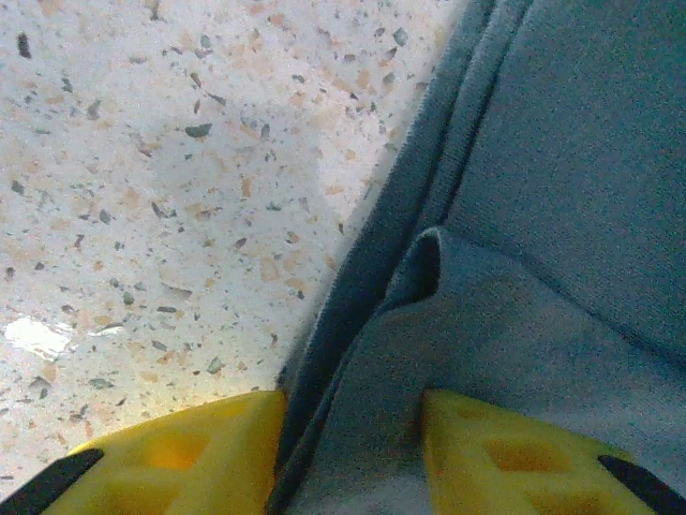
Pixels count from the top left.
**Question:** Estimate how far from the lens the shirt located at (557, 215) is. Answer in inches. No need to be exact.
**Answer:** 4 in

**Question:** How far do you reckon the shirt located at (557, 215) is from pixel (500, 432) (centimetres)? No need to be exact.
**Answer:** 5 cm

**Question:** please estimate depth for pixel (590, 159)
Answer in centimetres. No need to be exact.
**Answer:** 9 cm

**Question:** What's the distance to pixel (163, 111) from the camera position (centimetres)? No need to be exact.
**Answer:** 7 cm

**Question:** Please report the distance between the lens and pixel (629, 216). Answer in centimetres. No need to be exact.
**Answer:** 9 cm

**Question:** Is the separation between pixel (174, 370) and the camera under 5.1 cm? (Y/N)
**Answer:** N

